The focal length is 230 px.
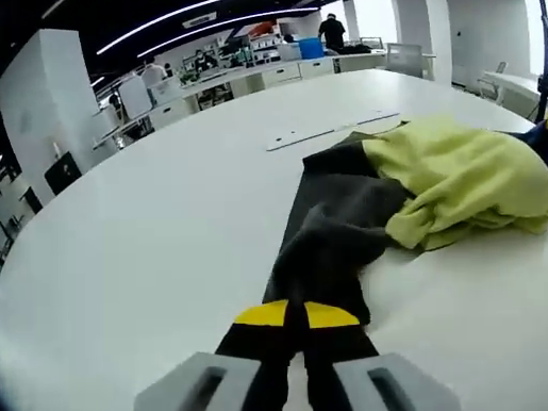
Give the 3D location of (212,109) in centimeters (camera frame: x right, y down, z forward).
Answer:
(-24.1, -36.6, 78.4)

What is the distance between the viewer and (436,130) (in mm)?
195

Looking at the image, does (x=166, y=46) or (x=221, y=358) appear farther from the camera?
(x=166, y=46)

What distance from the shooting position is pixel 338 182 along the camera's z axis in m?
0.233

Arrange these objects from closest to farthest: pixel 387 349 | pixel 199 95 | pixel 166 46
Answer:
pixel 387 349, pixel 199 95, pixel 166 46

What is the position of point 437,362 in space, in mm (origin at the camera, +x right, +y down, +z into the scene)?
(108, 107, 93)

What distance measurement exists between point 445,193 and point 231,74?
295.1 centimetres

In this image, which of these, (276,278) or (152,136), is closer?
(276,278)

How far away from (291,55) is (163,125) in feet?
5.579

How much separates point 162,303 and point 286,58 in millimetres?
2947

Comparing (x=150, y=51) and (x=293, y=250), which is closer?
(x=293, y=250)

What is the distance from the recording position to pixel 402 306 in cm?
13.6

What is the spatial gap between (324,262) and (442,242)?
0.126 m

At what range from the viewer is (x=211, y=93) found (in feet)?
13.681

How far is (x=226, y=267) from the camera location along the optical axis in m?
0.210

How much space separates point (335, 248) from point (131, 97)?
7.654ft

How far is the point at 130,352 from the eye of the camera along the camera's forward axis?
0.151m

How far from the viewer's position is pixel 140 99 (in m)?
1.710

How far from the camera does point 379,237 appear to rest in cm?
12.7

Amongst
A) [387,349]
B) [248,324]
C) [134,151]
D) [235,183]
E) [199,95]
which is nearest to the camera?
[248,324]

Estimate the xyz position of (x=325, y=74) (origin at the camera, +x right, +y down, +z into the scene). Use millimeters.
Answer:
(520, -1416, 2075)

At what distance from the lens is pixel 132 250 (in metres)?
0.266
